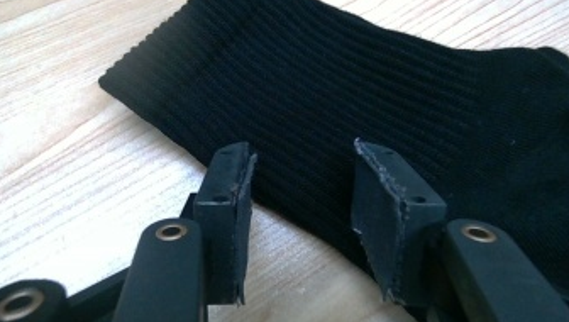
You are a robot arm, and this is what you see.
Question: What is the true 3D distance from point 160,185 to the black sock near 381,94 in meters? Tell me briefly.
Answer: Estimated: 0.074m.

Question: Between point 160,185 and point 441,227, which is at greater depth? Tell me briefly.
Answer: Point 160,185 is the more distant one.

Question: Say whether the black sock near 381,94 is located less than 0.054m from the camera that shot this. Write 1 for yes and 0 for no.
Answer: 0

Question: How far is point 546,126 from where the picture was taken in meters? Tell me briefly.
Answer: Its depth is about 0.108m.

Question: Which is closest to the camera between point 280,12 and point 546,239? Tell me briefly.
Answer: Point 546,239 sits closer.

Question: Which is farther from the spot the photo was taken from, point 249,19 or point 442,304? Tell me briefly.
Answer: Looks like point 249,19.

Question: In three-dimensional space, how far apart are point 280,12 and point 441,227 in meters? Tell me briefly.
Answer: Just about 0.094m.

